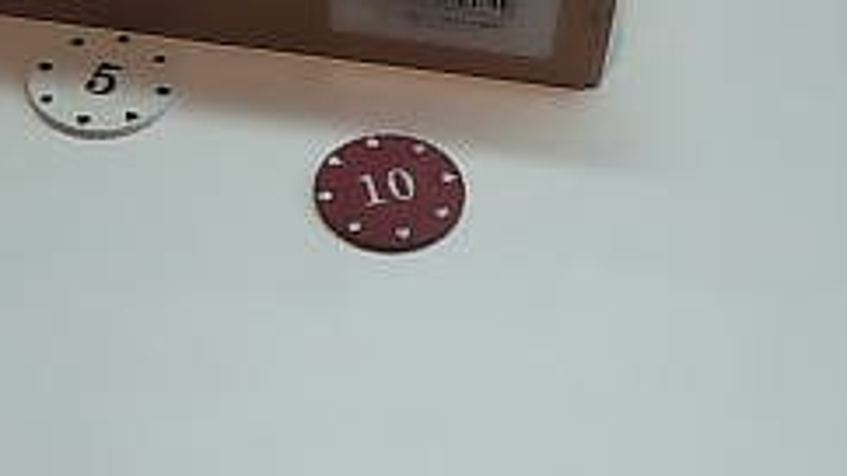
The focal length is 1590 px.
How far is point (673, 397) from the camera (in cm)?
37.3
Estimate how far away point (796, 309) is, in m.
0.393
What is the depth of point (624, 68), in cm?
44.3
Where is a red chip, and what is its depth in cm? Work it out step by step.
Pixel: (390, 187)
Edges: (316, 192), (463, 192)
Apparent size = 463 − 316 = 147 px
True size ≈ 3.8 cm
Depth = focal length × true size ÷ apparent size = 1590 × 3.8 ÷ 147 = 41.1 cm
